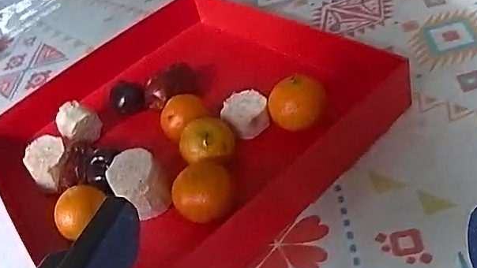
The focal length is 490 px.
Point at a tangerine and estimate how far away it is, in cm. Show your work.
Location: (180, 109)
Endpoints: (162, 130), (199, 98)
Size in the image = sqrt((199 - 162)^2 + (130 - 98)^2) = 49 px
Physical size ≈ 3.1 cm
Depth = focal length * physical size / size in the image = 490 * 3.1 / 49 = 31.0 cm
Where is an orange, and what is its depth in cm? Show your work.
Location: (298, 98)
Endpoints: (268, 102), (325, 102)
Size in the image = 325 - 268 = 57 px
Physical size ≈ 3.5 cm
Depth = focal length * physical size / size in the image = 490 * 3.5 / 57 = 30.1 cm
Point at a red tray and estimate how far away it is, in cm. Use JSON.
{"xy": [237, 45], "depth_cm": 40.5}
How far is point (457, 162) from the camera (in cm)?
26.2
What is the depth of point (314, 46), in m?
0.34
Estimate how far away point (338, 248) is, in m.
0.23
